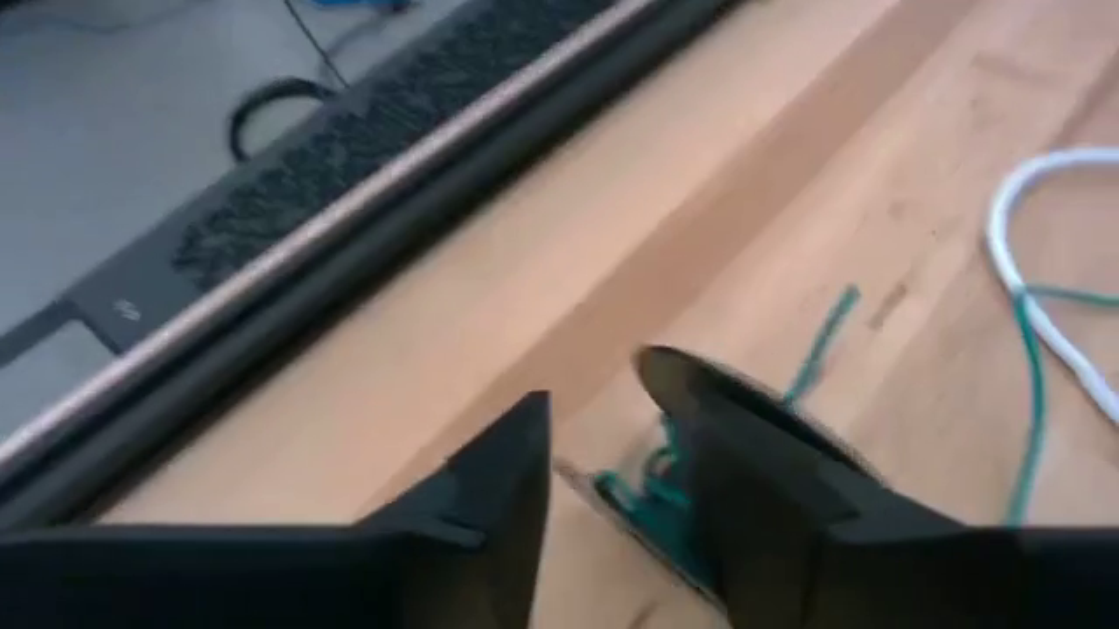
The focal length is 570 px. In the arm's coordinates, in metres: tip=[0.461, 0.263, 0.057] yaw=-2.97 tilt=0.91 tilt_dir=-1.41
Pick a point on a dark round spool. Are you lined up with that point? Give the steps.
Dark round spool: at (674, 376)
Going straight down, the gripper lands at: (599, 495)
Gap right in the image ≈ 0.011 m
Gap up in the image ≈ 0.007 m
Image right, in the arm's axes = (cos(yaw), sin(yaw)) = (cos(-2.97), sin(-2.97)) = (-0.985, -0.171)
Image up, in the arm's axes = (-sin(yaw), cos(yaw)) = (0.171, -0.985)
Move = gap right * image right + gap up * image up = 0.011 * (-0.985, -0.171) + 0.007 * (0.171, -0.985) = (-0.010, -0.009) m
New position = tip + move = (0.461, 0.263) + (-0.010, -0.009) = (0.451, 0.254) m
Distance to move = sqrt((-0.010)^2 + (-0.009)^2) = 0.013 m
Lined up (within 0.02 m)? 0.013 < 0.02, so yes
